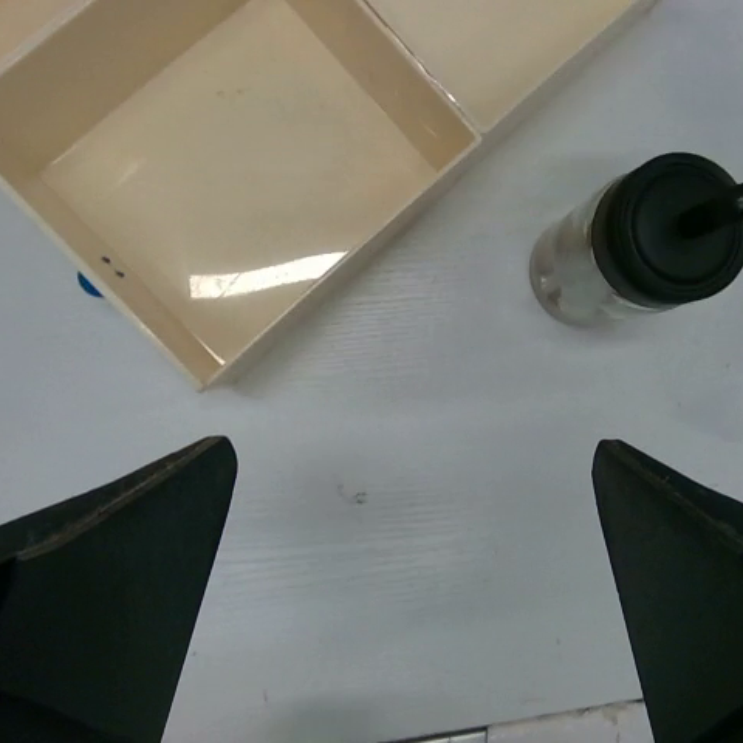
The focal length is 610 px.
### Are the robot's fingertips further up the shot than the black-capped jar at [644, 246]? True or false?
false

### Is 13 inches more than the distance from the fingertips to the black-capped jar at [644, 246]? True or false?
true

